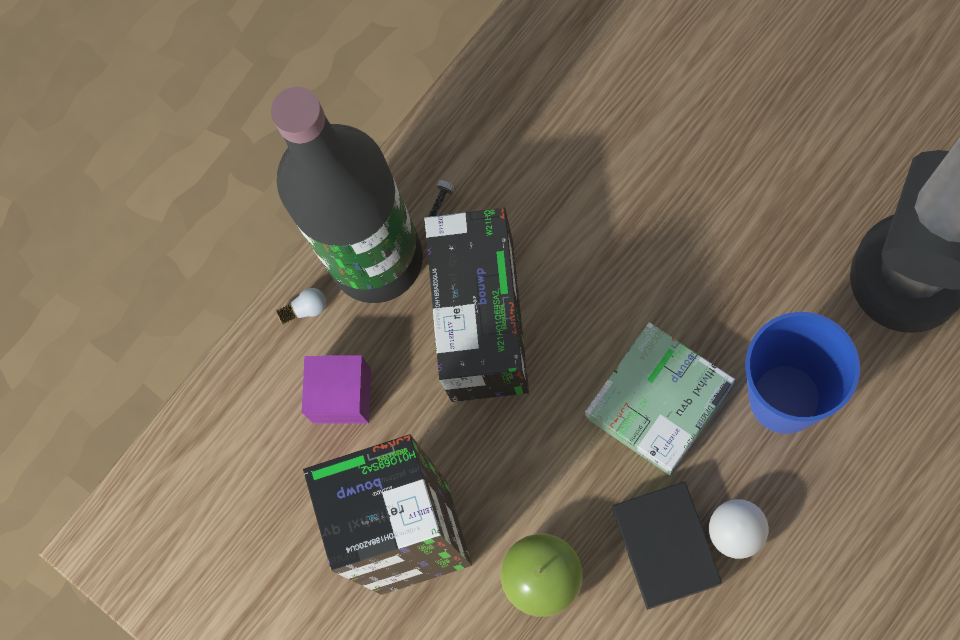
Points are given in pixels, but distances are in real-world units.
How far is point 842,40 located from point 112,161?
1244 millimetres

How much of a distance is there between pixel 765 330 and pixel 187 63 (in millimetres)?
1344

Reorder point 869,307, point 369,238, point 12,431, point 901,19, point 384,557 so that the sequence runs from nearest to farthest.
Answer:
point 384,557
point 369,238
point 869,307
point 901,19
point 12,431

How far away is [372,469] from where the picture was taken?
92.7 cm

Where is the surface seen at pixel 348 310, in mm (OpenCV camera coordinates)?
(-104, -8, 1167)

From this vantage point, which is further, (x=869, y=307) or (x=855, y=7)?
(x=855, y=7)

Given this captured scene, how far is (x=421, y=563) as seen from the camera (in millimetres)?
1009

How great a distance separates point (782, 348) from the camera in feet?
3.55

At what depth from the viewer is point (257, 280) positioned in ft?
6.74

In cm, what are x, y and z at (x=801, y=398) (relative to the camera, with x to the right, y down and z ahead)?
(24.3, 5.9, 111.2)

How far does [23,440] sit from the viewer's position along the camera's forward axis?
202.5cm

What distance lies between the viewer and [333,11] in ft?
7.05

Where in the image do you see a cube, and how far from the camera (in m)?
[336, 389], 1.106 m

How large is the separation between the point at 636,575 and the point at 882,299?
0.28 metres

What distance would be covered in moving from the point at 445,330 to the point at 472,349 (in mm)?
25

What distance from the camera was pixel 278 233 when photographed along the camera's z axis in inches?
81.41

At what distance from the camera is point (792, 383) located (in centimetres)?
111.5

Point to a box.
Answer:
[387, 516]

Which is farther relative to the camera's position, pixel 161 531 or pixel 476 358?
pixel 161 531
